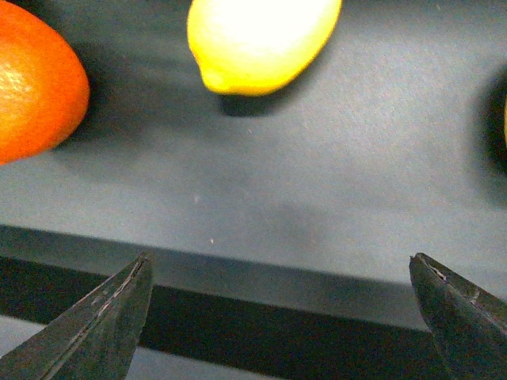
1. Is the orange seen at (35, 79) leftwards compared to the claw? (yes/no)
yes
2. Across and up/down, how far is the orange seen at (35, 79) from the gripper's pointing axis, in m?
left: 0.12, up: 0.04
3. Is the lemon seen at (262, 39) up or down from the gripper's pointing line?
up
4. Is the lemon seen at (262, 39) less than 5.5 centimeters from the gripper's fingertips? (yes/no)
no
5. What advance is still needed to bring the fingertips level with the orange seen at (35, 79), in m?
0.09
